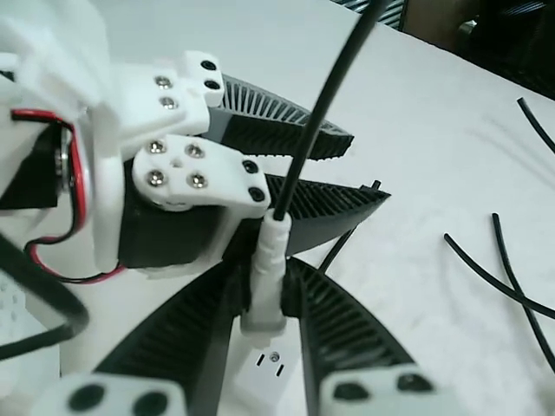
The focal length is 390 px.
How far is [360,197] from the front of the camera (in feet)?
0.44

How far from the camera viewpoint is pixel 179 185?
9.3 centimetres

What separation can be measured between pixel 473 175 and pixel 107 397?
0.33 meters

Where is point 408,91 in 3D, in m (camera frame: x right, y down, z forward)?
(0.131, -0.125, 0.419)

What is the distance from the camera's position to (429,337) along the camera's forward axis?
235 millimetres

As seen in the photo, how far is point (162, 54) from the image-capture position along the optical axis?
1.504 feet

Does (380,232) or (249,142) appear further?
(380,232)

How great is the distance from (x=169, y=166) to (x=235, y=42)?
435mm

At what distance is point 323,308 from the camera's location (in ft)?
0.34

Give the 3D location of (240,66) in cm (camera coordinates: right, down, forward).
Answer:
(-5.2, -16.1, 44.4)

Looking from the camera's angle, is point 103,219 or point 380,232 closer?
point 103,219

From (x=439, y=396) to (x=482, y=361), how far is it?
0.18 metres

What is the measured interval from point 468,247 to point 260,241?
8.59 inches

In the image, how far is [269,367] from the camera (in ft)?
0.72

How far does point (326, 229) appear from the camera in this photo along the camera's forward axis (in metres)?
0.12

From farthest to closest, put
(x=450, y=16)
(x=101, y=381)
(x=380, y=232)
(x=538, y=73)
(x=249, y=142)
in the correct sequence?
(x=450, y=16) → (x=538, y=73) → (x=380, y=232) → (x=249, y=142) → (x=101, y=381)

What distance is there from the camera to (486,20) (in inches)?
29.26
